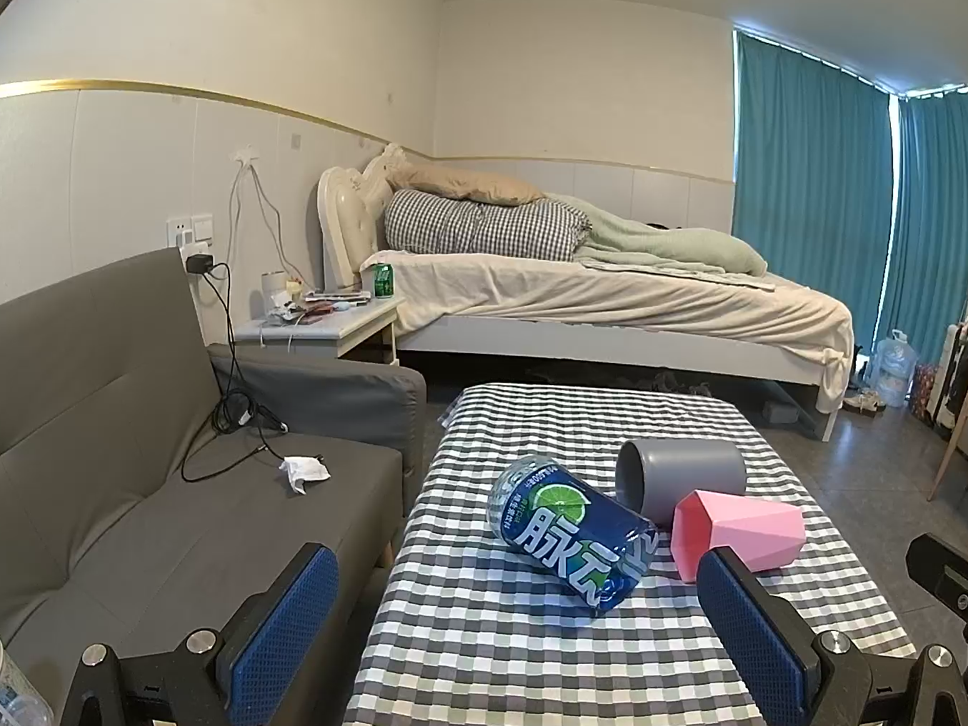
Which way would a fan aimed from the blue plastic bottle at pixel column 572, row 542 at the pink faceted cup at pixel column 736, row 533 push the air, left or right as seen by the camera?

right

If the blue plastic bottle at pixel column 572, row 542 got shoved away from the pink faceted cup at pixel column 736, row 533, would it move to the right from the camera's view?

no

